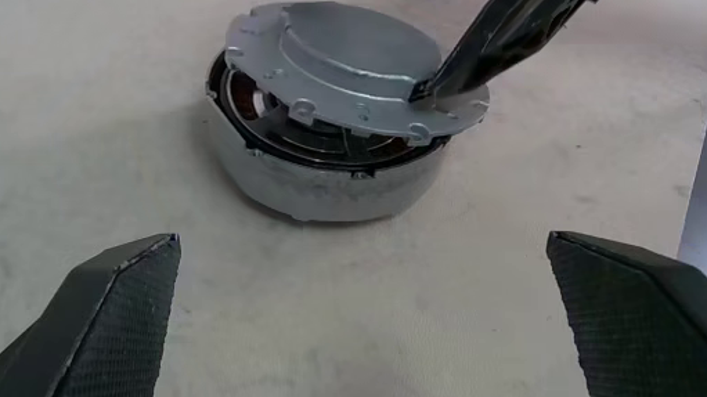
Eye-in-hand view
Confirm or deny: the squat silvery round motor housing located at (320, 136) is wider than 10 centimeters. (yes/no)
no
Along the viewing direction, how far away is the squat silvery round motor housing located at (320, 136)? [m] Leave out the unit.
0.157
